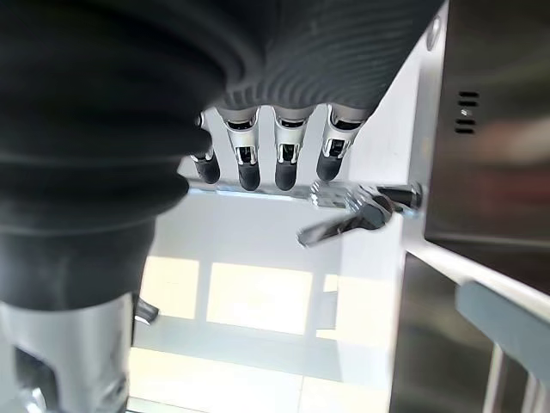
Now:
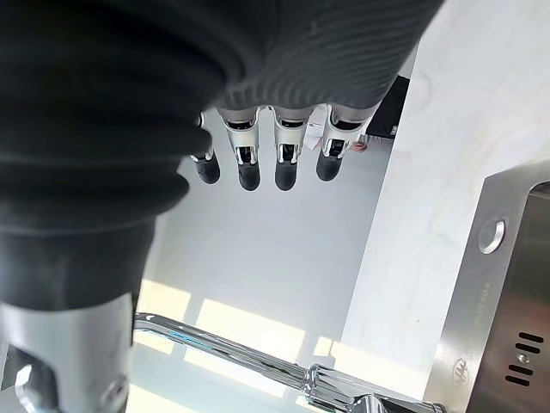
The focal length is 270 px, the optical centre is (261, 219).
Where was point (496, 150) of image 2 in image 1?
out of view
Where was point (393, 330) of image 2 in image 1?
hidden
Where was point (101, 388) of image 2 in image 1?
on the gripper
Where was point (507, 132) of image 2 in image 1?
out of view
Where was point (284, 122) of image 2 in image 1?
on the gripper
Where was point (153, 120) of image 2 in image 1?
on the gripper
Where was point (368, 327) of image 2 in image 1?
hidden
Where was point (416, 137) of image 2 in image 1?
hidden
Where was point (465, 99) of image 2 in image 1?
out of view
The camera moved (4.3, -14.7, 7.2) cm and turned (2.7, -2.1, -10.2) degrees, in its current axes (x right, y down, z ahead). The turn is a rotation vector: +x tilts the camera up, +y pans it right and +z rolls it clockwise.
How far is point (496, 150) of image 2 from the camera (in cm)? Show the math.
In image 1: out of view, so can't triangulate
Depth by eye ≈ 35.3 cm
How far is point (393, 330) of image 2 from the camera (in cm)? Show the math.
In image 1: hidden, so can't triangulate
Depth by eye ≈ 52.7 cm
